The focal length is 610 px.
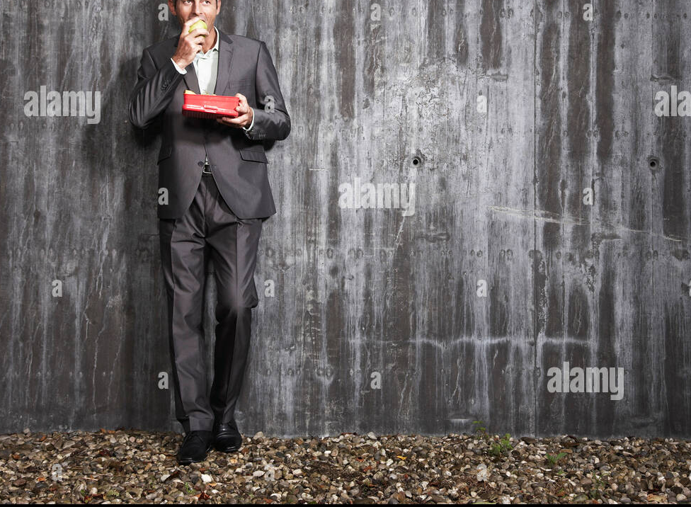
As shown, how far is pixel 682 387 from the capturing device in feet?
10.9

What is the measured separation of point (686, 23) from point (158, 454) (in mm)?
3624

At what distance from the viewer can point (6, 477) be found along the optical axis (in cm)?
300

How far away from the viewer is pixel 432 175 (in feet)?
11.1

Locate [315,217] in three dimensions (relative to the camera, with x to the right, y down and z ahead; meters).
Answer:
(-0.16, -0.20, 3.41)

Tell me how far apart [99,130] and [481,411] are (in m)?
2.63

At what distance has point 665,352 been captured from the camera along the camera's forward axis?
333 centimetres

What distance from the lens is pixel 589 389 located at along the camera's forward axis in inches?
132

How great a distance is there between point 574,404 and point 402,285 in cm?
115

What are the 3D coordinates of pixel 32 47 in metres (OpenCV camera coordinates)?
(-1.74, -1.15, 3.47)

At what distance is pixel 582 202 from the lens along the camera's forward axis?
10.9 ft

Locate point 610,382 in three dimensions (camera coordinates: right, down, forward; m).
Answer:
(1.46, 0.71, 3.35)

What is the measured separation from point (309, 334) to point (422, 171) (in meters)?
1.10

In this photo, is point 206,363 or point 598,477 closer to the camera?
point 598,477

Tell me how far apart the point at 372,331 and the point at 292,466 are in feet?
2.68

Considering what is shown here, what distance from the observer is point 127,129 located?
346 cm

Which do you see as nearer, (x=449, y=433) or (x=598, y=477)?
(x=598, y=477)

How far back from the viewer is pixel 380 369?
3423 millimetres

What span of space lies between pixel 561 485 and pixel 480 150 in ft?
5.73

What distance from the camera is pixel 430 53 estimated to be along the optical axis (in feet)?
11.0

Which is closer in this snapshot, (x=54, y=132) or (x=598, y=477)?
(x=598, y=477)
